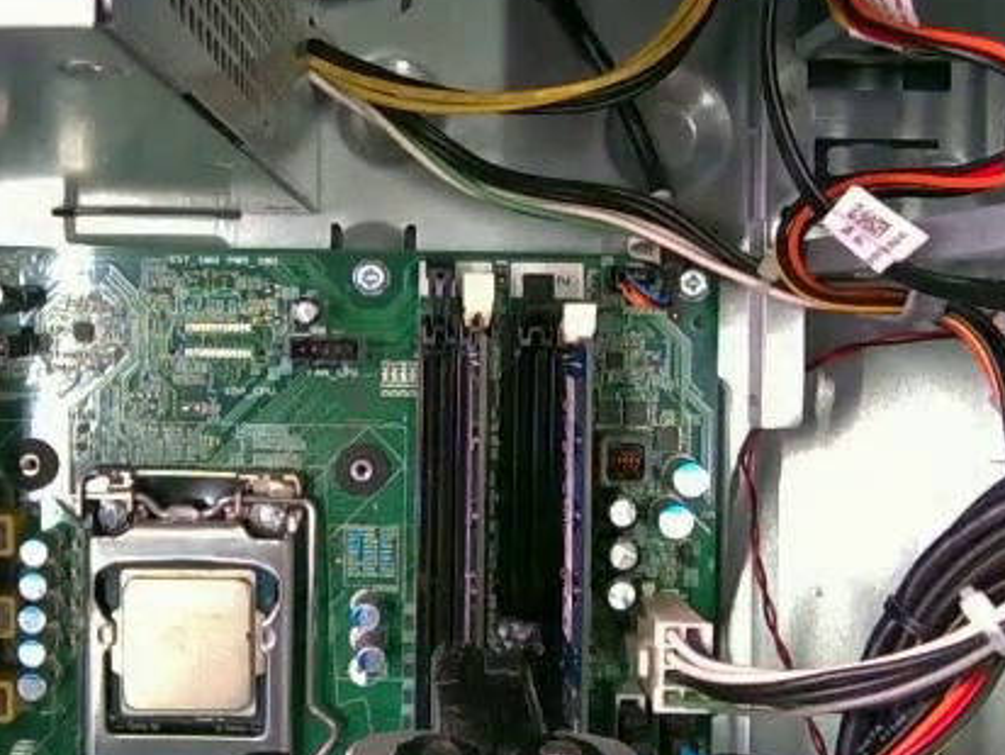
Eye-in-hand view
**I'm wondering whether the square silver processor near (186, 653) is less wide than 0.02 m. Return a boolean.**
false

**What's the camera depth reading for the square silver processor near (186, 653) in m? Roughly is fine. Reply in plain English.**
Close to 0.21 m.

